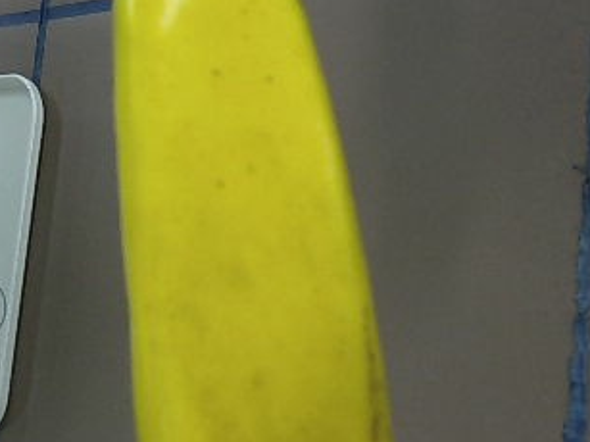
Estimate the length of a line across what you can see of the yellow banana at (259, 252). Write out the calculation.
True size ~ 3.2 cm
Opposite edges: (127, 264), (361, 244)
Size in the image = sqrt((361 - 127)**2 + (264 - 244)**2) = 235 px
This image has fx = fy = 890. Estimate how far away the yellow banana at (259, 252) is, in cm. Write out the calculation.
Distance = focal length * true size / size in the image = 890 * 3.2 / 235 = 12.1 cm
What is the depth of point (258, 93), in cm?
12.4
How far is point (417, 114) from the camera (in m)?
0.45
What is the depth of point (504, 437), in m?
0.40
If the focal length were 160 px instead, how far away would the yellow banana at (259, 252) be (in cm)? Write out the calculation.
Distance = focal length * true size / size in the image = 160 * 3.2 / 235 = 2.2 cm
